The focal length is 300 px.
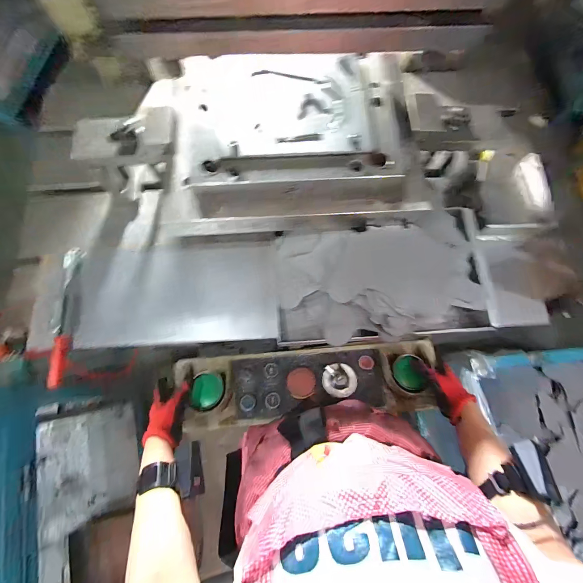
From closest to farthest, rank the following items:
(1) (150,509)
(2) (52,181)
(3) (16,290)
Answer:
(1) (150,509) < (3) (16,290) < (2) (52,181)

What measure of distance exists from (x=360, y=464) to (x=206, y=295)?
43.6cm

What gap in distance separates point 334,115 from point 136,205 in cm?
44.0

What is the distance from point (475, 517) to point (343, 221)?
440 millimetres

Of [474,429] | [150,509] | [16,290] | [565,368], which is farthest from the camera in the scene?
[565,368]

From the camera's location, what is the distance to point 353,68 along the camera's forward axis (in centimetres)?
50.8

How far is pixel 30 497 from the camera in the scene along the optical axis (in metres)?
0.69

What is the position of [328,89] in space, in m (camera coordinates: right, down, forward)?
(0.061, -0.333, 0.502)

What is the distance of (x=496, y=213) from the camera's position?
0.69 meters

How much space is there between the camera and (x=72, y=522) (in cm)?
116.6

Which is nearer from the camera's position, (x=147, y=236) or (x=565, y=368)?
(x=147, y=236)

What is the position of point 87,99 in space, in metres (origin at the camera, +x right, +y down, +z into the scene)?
(-0.490, -0.462, 0.732)

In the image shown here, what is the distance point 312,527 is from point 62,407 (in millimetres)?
1493

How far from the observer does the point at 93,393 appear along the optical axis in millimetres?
1199

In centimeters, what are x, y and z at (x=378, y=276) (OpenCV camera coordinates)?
(15.0, -2.5, 52.1)

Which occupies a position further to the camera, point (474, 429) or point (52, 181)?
point (52, 181)

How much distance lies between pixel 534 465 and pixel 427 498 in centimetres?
24.1

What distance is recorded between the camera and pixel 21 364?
2.291 ft

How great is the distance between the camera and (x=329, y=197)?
50.3 cm

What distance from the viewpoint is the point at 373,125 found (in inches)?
18.59

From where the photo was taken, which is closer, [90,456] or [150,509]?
[150,509]

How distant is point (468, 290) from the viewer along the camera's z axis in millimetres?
558

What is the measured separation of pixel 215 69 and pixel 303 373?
592 millimetres
